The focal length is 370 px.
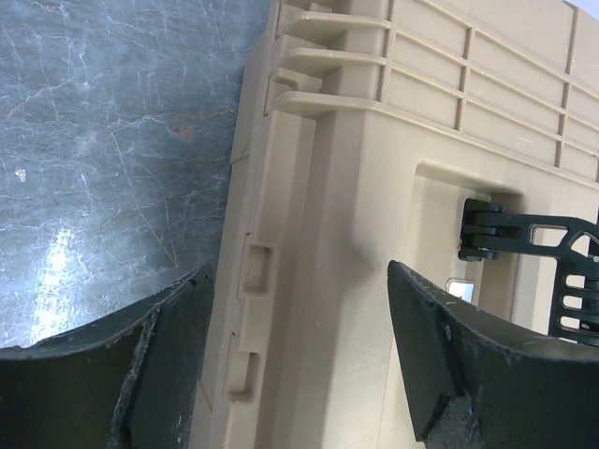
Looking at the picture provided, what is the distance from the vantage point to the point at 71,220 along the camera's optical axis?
290mm

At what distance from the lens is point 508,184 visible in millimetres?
197

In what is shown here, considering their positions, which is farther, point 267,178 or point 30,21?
point 30,21

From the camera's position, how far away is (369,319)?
157 mm

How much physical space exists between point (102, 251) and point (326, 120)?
23.3 centimetres

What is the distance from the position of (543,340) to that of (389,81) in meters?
0.12

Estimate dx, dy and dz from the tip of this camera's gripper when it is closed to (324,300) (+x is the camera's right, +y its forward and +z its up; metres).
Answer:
(0.010, 0.004, -0.012)

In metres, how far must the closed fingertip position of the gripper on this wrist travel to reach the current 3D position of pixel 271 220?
0.03

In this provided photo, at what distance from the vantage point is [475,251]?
201 millimetres

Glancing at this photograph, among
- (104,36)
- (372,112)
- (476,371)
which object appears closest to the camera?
(476,371)

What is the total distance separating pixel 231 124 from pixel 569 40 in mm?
262

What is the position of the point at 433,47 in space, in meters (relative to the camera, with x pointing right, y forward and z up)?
(0.059, 0.167, 0.082)

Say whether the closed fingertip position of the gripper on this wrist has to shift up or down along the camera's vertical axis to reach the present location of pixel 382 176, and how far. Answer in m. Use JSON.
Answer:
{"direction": "up", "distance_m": 0.041}

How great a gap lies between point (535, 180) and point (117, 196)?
30.4 cm

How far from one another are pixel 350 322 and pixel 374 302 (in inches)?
0.56

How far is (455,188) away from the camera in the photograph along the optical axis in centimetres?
20.3

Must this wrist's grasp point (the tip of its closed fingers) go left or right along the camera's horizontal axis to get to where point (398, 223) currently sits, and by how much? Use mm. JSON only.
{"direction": "right", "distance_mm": 43}

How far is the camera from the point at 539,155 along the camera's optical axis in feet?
0.68

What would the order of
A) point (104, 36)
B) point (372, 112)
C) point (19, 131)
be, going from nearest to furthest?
point (372, 112)
point (19, 131)
point (104, 36)

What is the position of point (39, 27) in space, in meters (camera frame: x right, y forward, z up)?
(-0.202, 0.277, 0.151)

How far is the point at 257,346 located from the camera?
0.549 feet

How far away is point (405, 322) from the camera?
121 millimetres

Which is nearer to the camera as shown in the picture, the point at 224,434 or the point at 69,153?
the point at 224,434

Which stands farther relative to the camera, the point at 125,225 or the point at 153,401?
the point at 125,225

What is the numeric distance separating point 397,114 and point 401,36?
0.04 meters

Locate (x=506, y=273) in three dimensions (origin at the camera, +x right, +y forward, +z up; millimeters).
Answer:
(113, 204, -27)

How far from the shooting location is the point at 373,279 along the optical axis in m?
0.16
